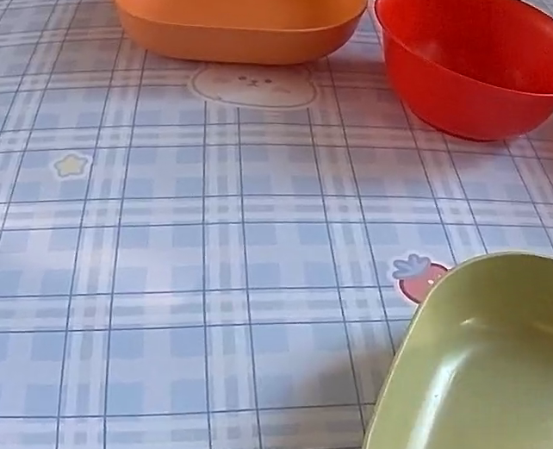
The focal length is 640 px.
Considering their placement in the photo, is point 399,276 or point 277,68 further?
point 277,68

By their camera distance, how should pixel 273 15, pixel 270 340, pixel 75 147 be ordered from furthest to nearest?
pixel 273 15 > pixel 75 147 > pixel 270 340

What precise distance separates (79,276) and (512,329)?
0.528 feet

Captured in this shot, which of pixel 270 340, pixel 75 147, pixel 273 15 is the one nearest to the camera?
pixel 270 340

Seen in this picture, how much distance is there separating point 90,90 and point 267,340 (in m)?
0.163

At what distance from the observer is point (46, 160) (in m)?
0.268

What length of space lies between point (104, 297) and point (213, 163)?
0.081 metres

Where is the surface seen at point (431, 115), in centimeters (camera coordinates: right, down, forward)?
(7.3, -5.4, 30.2)

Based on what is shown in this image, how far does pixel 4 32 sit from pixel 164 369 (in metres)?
0.243

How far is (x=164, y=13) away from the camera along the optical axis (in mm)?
348

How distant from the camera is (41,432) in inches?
7.28

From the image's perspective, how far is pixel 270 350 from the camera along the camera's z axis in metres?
0.214

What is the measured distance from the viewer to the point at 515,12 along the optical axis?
326mm

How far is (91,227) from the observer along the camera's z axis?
245mm

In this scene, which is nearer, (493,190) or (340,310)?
(340,310)

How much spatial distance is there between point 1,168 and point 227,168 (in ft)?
0.331

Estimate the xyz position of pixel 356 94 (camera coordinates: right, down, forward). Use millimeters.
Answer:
(39, -66, 318)

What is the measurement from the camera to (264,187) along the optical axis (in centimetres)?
26.7

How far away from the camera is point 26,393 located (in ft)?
0.636

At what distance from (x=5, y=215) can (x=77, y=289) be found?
52 millimetres

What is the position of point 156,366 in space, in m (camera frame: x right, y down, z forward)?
(-0.040, 0.046, 0.205)

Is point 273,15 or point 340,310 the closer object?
point 340,310

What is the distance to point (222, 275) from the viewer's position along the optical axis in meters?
0.235
